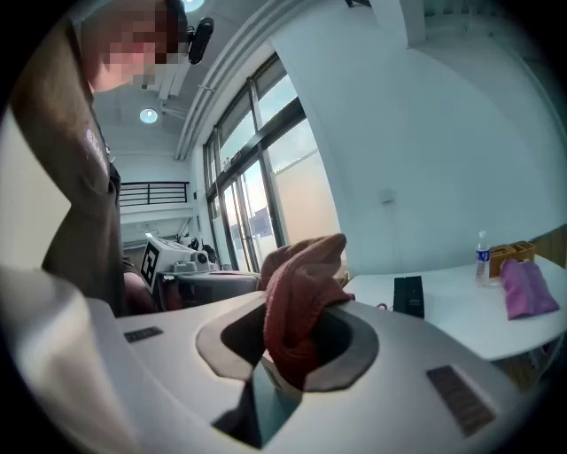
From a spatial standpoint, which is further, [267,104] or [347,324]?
[267,104]

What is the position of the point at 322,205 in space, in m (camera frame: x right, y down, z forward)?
(0.393, -0.224, 1.375)

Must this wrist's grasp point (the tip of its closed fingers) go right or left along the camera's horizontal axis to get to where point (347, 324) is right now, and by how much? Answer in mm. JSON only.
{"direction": "right", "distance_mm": 42}

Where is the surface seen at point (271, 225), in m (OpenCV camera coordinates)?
(-0.197, -0.010, 1.829)

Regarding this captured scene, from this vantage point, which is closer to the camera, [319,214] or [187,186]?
[319,214]

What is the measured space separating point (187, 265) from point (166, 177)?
5.048m

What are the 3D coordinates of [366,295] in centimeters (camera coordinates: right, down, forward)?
(40.9, 35.2, 57.3)

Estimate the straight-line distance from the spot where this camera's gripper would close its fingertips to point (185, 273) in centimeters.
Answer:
14.6

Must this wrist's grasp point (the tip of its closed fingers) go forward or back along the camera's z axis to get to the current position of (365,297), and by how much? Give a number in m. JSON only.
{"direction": "forward", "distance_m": 0.455}

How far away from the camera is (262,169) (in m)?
1.802

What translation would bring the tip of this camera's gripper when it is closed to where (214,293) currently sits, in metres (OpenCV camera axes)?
(-0.075, 0.024, 0.029)

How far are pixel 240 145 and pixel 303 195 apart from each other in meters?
1.797

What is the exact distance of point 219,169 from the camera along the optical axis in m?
2.801

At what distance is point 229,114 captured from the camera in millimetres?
2631

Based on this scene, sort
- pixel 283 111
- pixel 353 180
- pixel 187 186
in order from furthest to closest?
pixel 187 186 → pixel 283 111 → pixel 353 180

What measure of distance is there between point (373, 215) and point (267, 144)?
5.736 ft

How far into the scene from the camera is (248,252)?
2241 mm

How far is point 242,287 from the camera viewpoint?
0.454ft

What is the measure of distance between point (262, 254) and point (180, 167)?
4.315 metres

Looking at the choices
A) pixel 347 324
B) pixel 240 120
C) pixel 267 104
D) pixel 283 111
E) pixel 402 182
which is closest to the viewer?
pixel 347 324

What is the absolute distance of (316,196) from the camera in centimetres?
141.1

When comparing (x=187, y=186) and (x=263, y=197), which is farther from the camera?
(x=187, y=186)

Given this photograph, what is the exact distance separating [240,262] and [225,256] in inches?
26.58

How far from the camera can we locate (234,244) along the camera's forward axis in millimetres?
2589

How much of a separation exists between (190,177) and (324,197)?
14.086ft

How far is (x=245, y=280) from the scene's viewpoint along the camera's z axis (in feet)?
0.472

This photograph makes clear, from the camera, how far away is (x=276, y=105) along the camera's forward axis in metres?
1.607
